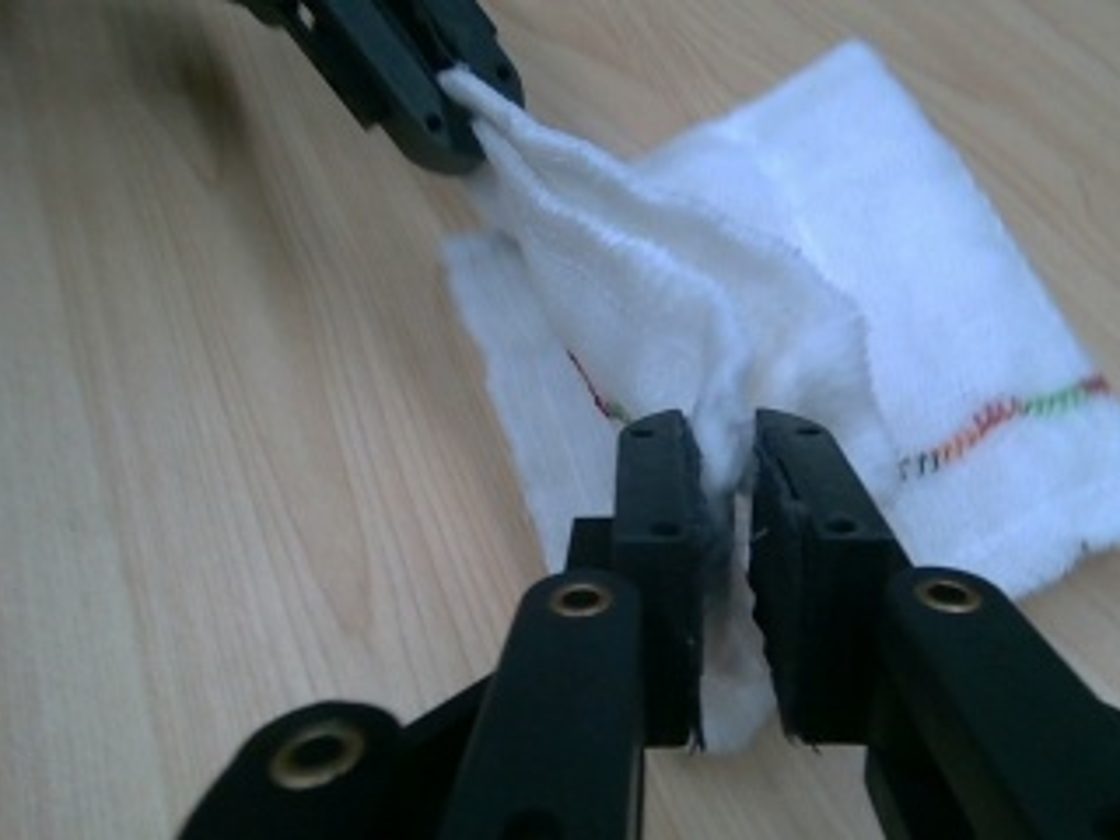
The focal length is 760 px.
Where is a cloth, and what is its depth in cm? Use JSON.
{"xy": [785, 271], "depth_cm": 12.0}
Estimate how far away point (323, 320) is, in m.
0.19
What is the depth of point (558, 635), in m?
0.06
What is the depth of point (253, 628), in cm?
14.9
